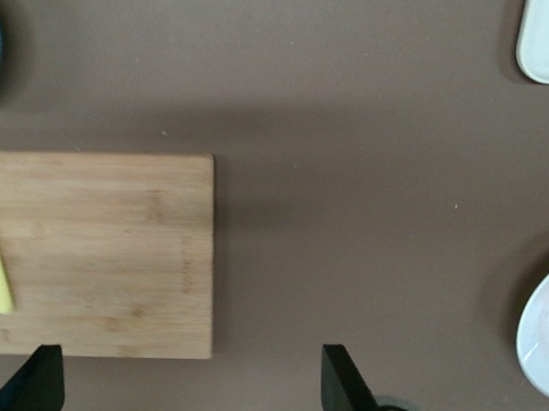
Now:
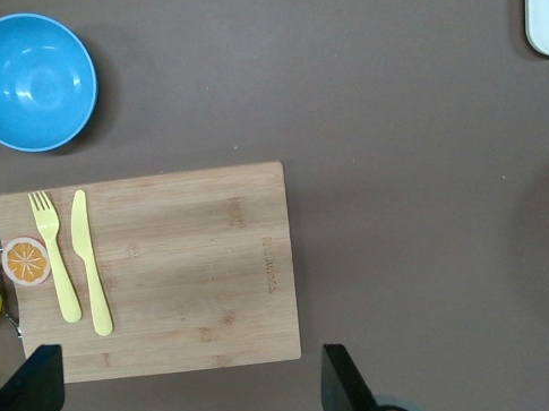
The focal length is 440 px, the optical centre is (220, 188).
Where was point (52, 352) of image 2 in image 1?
on the gripper
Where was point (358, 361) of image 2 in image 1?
[269, 366]
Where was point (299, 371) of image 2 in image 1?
[207, 368]
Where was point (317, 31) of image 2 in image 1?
[275, 9]
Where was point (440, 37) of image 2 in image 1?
[419, 40]
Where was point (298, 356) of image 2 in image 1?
[207, 356]
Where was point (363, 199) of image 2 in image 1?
[300, 209]
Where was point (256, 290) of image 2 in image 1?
[170, 288]
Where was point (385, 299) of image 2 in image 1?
[306, 311]
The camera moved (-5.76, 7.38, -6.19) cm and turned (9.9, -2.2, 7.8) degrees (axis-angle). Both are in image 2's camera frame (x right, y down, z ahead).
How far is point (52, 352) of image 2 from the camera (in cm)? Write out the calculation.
Same point in image 1: it moves with the camera, so can't triangulate
Depth by eye: about 14.3 cm
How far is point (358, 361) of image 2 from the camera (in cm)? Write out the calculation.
Same point in image 1: (269, 366)
Lens distortion: small
Corrected for the turn = (269, 366) rotated by (-9.9, 2.2, -7.8) degrees = (323, 453)
Parallax in y = 453 - 361 = 92 px
Pixels from centre = 453 - 188 = 265 px
Depth = (focal length * move down - pixels from centre * move ahead) / parallax = (440 * 7.38 - 265 * (-6.19)) / 92 = (3247.2 - (-1640.35)) / 92 = 4887.55 / 92 = 53.1 cm
